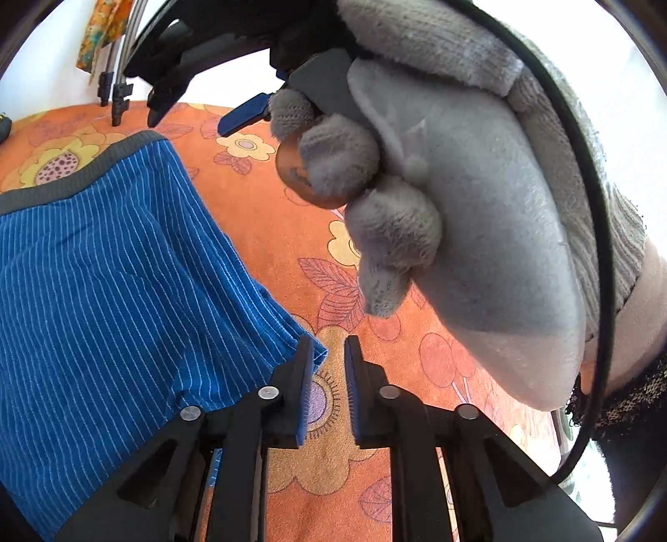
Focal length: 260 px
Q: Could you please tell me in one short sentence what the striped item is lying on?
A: The striped item is lying on an orange floral cloth.
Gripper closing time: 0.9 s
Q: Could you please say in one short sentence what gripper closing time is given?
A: The gripper closing time given is 0.9 s.
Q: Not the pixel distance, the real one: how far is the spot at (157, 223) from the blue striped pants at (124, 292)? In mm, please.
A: 44 millimeters
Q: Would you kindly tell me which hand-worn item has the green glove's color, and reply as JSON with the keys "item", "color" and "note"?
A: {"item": "glove", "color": "grey", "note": "The glove in view is grey, not green."}
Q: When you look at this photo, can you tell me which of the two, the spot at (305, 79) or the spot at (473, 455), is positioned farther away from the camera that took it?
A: the spot at (305, 79)
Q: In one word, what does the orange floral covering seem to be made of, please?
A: Fabric
